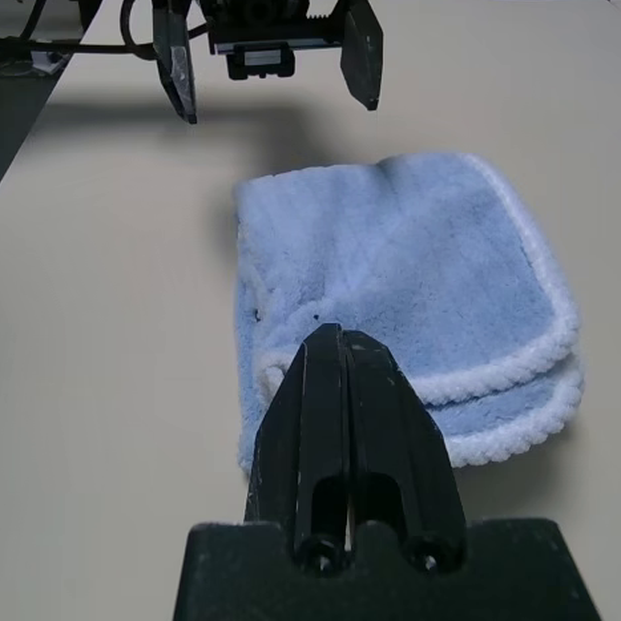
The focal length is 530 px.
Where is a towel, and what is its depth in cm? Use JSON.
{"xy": [419, 251], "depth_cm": 20.9}
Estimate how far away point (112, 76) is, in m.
0.407
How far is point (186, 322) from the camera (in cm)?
22.9
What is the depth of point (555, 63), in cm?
47.8
